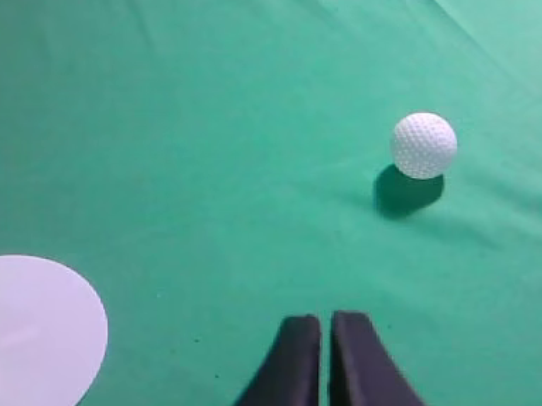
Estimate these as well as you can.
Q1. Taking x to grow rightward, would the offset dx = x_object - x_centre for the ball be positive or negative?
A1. positive

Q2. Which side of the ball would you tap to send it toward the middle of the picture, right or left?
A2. right

